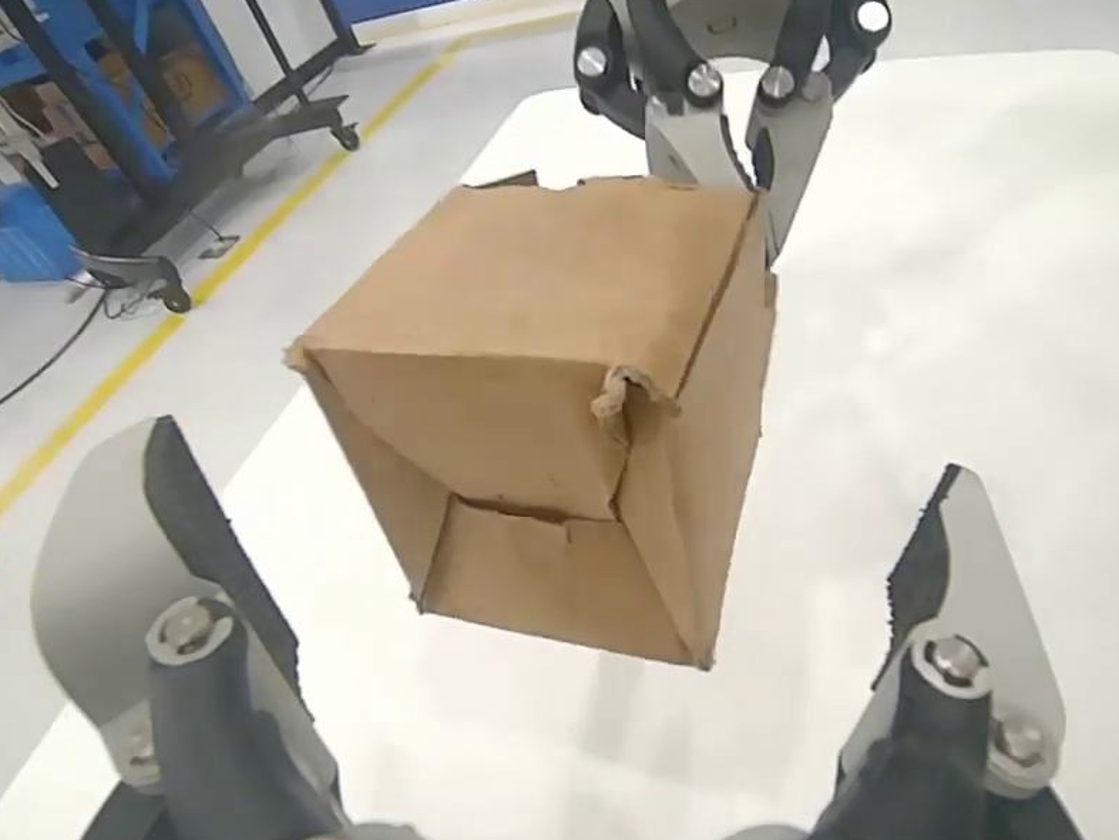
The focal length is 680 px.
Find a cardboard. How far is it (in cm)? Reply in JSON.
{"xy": [537, 386], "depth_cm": 11.6}
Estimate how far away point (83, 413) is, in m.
1.76
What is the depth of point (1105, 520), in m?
0.30
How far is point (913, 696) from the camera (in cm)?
7.9
